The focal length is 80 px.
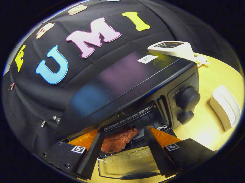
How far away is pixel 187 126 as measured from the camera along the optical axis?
144mm

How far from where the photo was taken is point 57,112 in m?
0.64

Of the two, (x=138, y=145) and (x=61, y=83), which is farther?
(x=61, y=83)

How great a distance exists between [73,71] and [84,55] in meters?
0.17

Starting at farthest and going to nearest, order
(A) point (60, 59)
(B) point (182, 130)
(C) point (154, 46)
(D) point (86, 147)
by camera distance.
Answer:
(A) point (60, 59) → (C) point (154, 46) → (B) point (182, 130) → (D) point (86, 147)

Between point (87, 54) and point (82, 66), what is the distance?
109mm

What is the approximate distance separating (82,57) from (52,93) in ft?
1.48

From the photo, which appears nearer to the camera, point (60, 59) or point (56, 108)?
point (60, 59)

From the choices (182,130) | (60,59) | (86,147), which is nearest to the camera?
(86,147)

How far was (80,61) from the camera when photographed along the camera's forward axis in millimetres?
530

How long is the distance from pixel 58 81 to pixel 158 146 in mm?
762

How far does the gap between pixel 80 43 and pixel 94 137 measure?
0.67 metres

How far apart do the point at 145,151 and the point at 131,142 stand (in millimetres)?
61

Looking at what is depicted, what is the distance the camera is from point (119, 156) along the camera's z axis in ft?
0.63

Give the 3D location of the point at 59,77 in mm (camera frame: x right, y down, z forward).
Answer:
(-516, -142, 530)

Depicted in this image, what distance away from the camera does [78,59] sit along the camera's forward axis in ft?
1.70

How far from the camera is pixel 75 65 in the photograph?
1.748ft

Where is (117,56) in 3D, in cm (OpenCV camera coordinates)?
(-3.6, -29.8, 56.8)

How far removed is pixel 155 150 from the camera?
0.07 metres

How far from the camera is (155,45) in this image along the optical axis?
29.9cm

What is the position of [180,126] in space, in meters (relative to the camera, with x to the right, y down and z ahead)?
(0.152, 0.104, 0.161)

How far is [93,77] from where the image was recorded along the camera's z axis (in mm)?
609

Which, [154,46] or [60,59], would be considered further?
[60,59]
